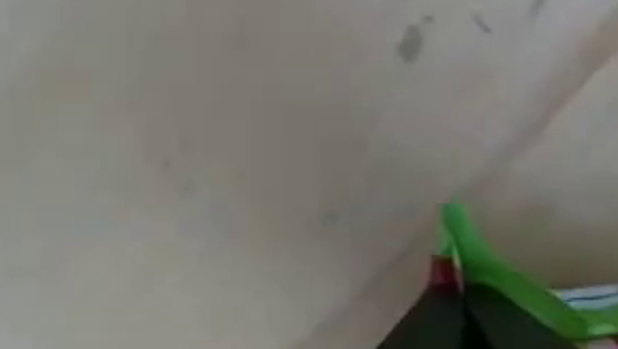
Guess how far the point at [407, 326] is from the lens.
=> 8.7 centimetres.
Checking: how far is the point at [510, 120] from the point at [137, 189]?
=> 5.5 centimetres.
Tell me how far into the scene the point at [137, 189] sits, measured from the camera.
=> 9.6 centimetres.
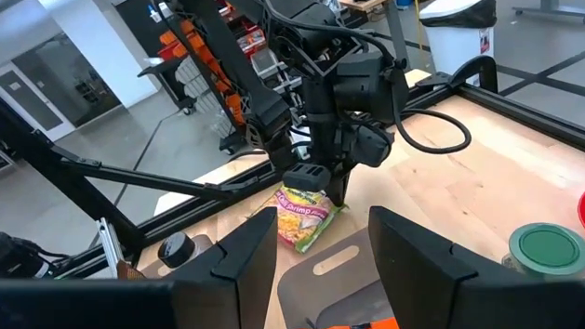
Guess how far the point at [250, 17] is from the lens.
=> 37.2 centimetres.
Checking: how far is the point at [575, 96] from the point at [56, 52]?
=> 587.0 centimetres.
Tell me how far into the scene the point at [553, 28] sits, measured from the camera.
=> 223.9 centimetres.
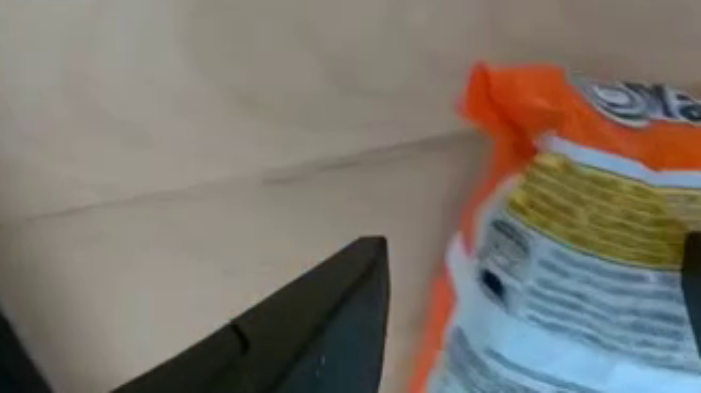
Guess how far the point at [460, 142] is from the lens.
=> 12.7 centimetres.
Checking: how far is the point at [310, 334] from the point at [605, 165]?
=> 5.3 centimetres.
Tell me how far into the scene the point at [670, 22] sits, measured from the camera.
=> 11.1 centimetres.
